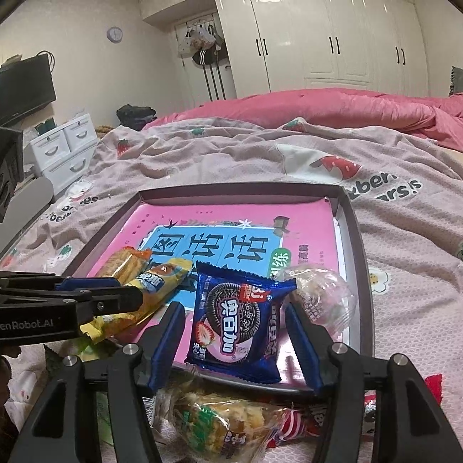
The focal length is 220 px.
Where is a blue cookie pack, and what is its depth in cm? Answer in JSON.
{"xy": [234, 339], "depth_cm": 12.3}
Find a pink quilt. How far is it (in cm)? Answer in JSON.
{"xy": [367, 110], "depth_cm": 49.2}
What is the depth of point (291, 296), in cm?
13.5
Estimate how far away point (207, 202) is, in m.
0.300
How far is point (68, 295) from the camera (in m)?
0.104
